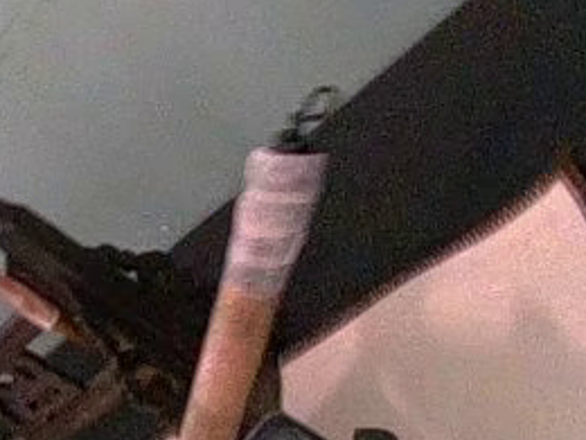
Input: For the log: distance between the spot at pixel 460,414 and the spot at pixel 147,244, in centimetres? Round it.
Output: about 30 centimetres
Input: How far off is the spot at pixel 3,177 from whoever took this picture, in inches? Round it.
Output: about 20 inches
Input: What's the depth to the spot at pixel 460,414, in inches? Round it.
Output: about 12 inches
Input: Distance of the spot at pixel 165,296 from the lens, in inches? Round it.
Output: about 14 inches
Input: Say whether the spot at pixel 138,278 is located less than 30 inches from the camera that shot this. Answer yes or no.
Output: yes
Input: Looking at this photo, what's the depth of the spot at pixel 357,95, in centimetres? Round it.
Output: about 47 centimetres
